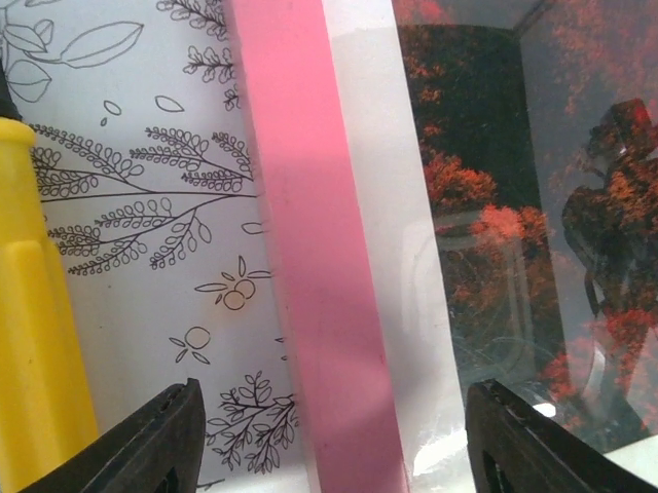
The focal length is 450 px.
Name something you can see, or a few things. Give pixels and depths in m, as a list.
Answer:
- yellow-handled screwdriver [1,278]: 0.086 m

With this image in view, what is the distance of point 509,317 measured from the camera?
12.2 centimetres

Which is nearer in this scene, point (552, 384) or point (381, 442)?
point (381, 442)

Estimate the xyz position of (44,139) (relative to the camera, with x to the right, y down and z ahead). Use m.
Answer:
(-0.066, -0.025, 0.103)

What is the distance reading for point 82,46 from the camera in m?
0.105

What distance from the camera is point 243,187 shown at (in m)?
0.113

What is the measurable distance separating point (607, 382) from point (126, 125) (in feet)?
0.485

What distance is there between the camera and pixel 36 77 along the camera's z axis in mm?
102

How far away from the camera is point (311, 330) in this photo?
0.097m

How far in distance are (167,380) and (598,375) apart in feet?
0.390

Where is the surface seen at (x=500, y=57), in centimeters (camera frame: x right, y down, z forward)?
(4.8, -5.3, 12.3)

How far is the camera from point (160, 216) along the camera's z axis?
10.8 cm

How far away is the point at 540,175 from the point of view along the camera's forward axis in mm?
125

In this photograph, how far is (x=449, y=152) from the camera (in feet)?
0.393

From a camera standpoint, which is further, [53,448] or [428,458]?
[428,458]

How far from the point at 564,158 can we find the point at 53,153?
5.27 inches

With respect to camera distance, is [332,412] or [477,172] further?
[477,172]

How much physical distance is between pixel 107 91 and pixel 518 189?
0.360 feet
